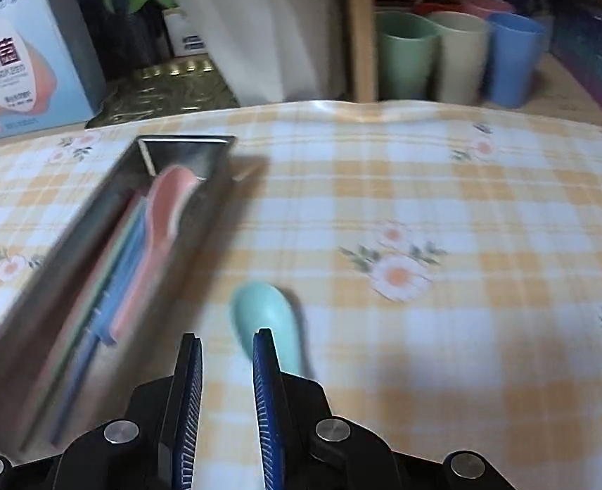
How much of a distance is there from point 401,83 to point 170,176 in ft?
0.825

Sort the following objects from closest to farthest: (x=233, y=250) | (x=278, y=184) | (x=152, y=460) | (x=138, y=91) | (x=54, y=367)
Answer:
1. (x=152, y=460)
2. (x=54, y=367)
3. (x=233, y=250)
4. (x=278, y=184)
5. (x=138, y=91)

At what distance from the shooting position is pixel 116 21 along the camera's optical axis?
544 mm

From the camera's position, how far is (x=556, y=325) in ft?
0.806

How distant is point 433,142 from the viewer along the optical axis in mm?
374

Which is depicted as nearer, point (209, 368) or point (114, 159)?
point (209, 368)

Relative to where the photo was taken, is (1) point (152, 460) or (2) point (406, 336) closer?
(1) point (152, 460)

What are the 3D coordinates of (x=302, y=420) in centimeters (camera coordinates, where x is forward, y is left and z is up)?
(8.5, -0.1, -3.6)

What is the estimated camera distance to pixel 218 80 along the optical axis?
566 mm

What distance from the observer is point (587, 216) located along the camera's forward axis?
1.016ft

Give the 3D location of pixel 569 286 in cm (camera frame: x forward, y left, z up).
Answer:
(26.4, -19.2, -2.8)

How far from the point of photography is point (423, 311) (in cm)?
26.4

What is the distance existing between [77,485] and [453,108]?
43.7cm

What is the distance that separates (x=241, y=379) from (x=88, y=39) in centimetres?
51.7

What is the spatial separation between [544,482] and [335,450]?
0.615ft

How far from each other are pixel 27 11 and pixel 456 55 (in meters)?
0.506

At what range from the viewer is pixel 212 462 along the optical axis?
20.5 cm

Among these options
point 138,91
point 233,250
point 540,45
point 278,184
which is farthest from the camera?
point 138,91

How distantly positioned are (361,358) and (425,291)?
6.4 centimetres

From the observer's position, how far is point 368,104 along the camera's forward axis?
0.403 metres

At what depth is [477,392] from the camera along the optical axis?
0.223 meters

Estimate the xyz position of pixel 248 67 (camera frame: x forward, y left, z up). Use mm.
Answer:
(403, 47, 175)

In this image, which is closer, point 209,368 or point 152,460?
point 152,460
